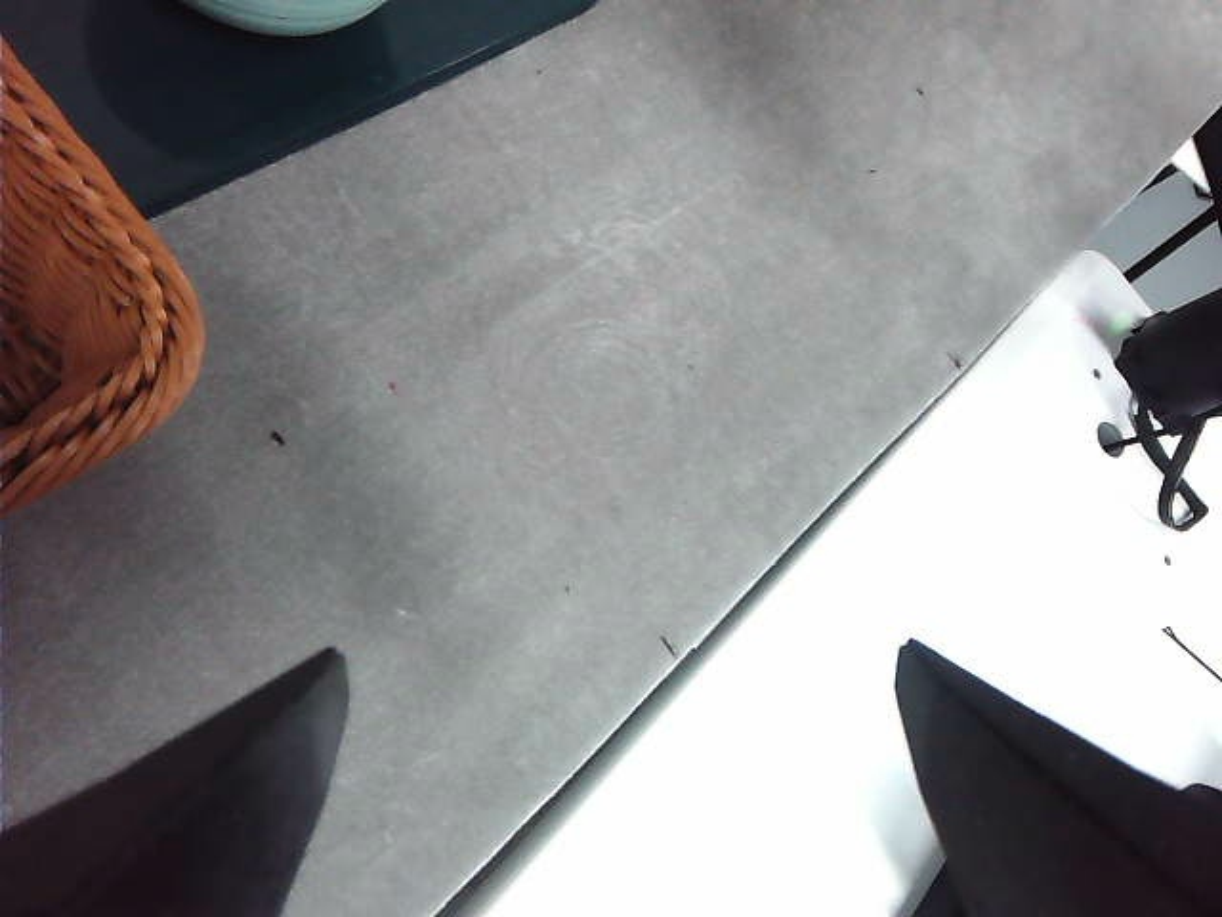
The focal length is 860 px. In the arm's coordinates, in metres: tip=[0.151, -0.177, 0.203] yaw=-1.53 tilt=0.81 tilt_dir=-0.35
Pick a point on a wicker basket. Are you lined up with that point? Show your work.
Wicker basket: pixel (100, 310)
Going straight down, the gripper lands at: (421, 743)
Offset right in the picture ~ -0.104 m
Offset up in the picture ~ 0.108 m
Picture right, in the arm's axes = (cos(yaw), sin(yaw)) = (cos(-1.53), sin(-1.53)) = (0.041, -0.999)
Picture up, in the arm's axes = (-sin(yaw), cos(yaw)) = (0.999, 0.041)
Move = offset right * picture right + offset up * picture up = -0.104 * (0.041, -0.999) + 0.108 * (0.999, 0.041) = (0.104, 0.108) m
Target = tip + move = (0.151, -0.177) + (0.104, 0.108) = (0.255, -0.069) m
Distance to move = sqrt(0.104**2 + 0.108**2) = 0.150 m
Lined up (within 0.02 m)? 0.150 >= 0.02, so no
